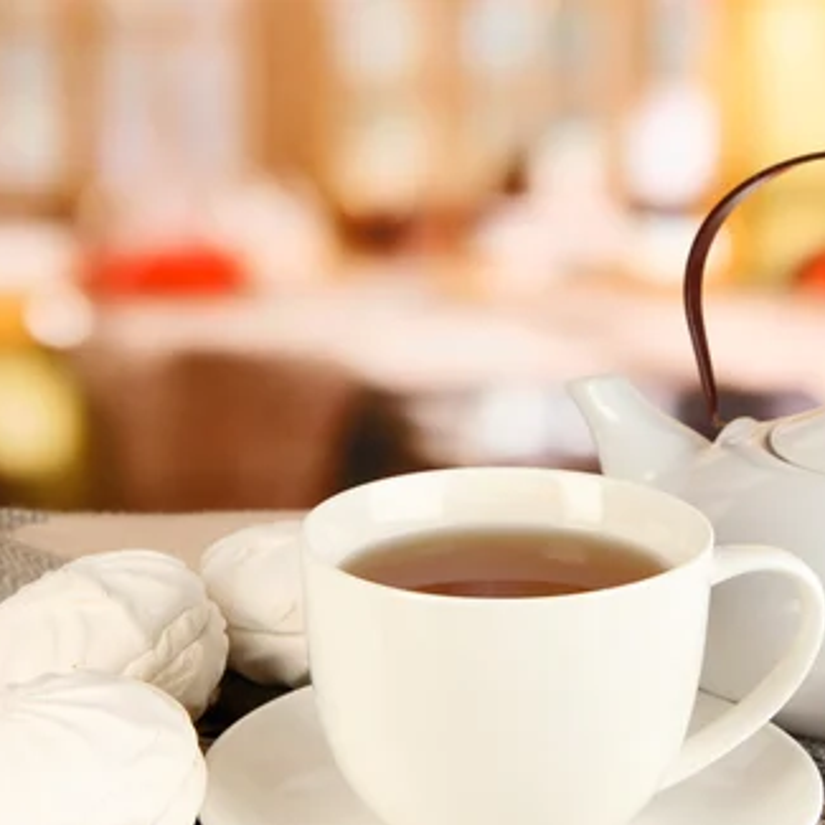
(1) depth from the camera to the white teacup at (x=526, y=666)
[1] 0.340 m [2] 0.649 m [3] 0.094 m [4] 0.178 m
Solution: 2
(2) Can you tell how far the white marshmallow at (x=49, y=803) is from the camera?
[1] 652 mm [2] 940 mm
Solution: 1
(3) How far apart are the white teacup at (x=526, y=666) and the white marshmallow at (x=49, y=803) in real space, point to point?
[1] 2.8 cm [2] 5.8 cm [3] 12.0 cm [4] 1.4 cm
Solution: 3
